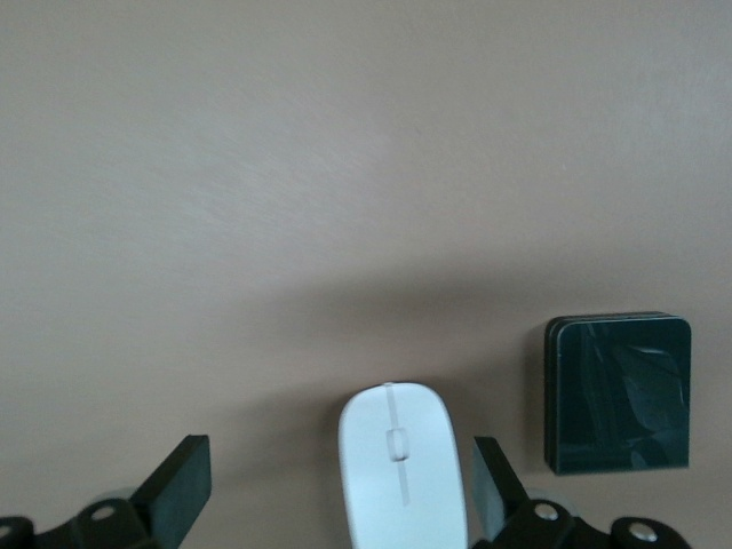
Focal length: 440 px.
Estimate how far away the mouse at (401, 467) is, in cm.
22.6
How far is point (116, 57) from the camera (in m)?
0.218
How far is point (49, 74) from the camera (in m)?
0.217
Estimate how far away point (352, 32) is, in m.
0.222
